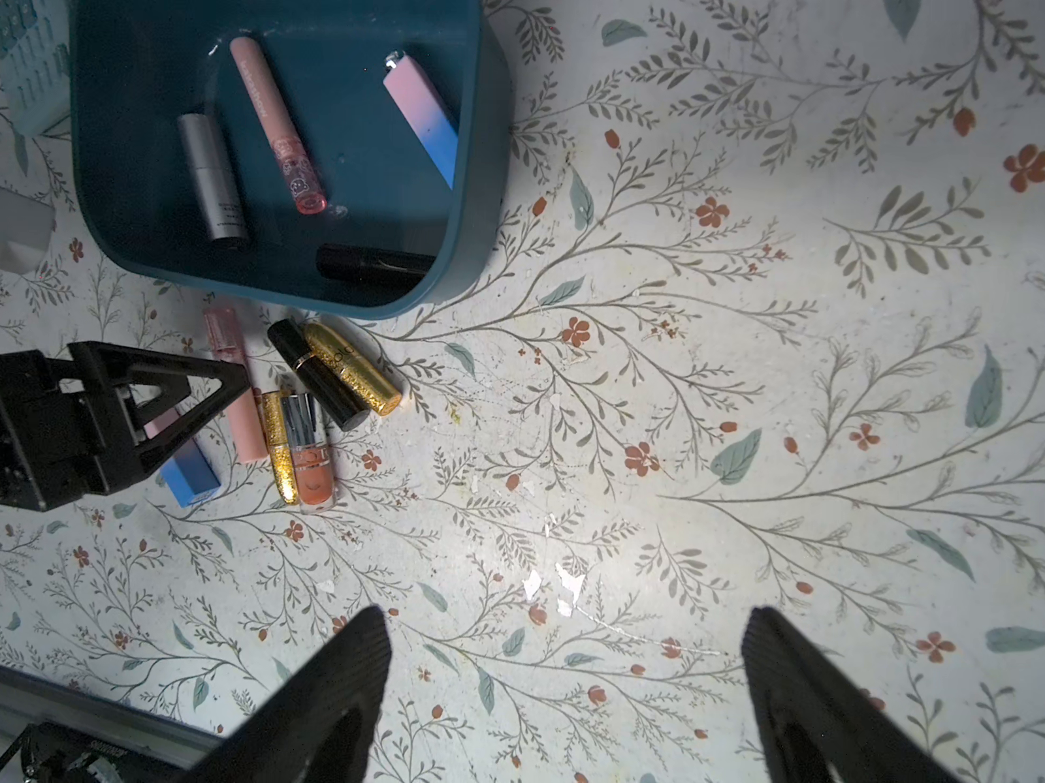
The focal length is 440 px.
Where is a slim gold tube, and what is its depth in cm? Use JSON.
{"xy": [359, 373], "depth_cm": 27.1}
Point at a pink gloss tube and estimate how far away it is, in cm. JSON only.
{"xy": [250, 61], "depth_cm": 26.0}
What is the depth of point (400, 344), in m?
0.280
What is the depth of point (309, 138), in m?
0.276
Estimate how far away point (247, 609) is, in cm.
34.1
